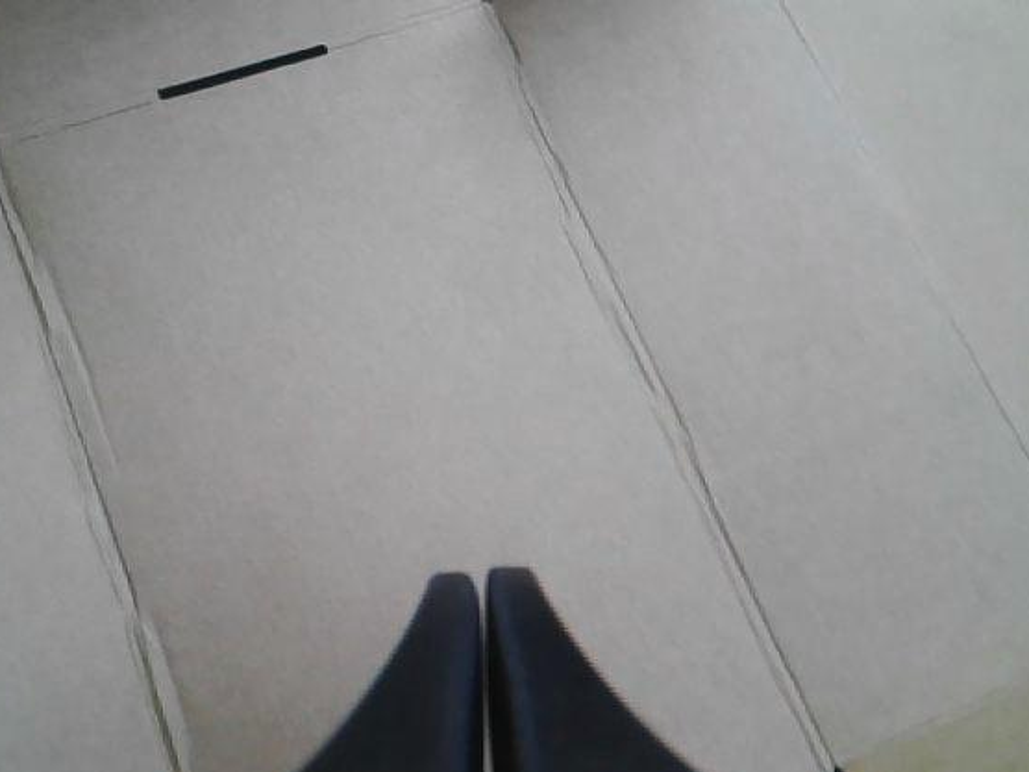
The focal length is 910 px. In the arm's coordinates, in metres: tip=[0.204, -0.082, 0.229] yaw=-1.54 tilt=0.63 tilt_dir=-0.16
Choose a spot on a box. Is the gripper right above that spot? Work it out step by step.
Box: at (350, 371)
Going straight down, the gripper lands at: (408, 637)
Offset right in the picture ≈ -0.018 m
Offset up in the picture ≈ 0.084 m
Picture right, in the arm's axes = (cos(yaw), sin(yaw)) = (cos(-1.54), sin(-1.54)) = (0.031, -1.000)
Picture up, in the arm's axes = (-sin(yaw), cos(yaw)) = (1.000, 0.031)
Move = offset right * picture right + offset up * picture up = -0.018 * (0.031, -1.000) + 0.084 * (1.000, 0.031) = (0.083, 0.021) m
Target = tip + move = (0.204, -0.082) + (0.083, 0.021) = (0.287, -0.061) m
Length of the move = sqrt(0.083^2 + 0.021^2) = 0.086 m
Lined up (within 0.02 m)? 0.086 >= 0.02, so no
